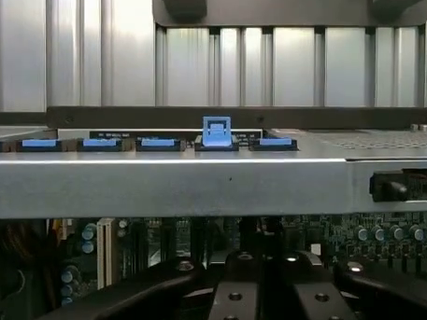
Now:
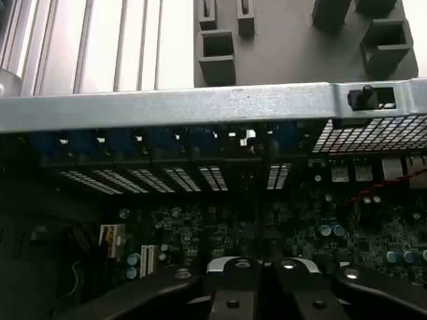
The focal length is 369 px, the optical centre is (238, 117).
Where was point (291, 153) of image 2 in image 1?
hidden
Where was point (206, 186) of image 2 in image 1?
hidden
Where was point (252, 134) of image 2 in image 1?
hidden
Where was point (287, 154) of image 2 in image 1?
hidden
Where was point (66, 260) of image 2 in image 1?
[8, 261]
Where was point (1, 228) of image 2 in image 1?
out of view
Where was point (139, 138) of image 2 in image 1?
hidden
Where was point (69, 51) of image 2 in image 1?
out of view
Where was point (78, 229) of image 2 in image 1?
[16, 236]
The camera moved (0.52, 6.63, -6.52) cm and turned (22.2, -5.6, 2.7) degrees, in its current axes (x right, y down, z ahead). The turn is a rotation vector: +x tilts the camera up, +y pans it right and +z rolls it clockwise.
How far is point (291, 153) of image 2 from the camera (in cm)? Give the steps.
In image 1: hidden, so can't triangulate
Depth ≈ 19.1 cm
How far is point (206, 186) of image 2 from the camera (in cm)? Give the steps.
In image 1: hidden, so can't triangulate
Depth ≈ 26.3 cm
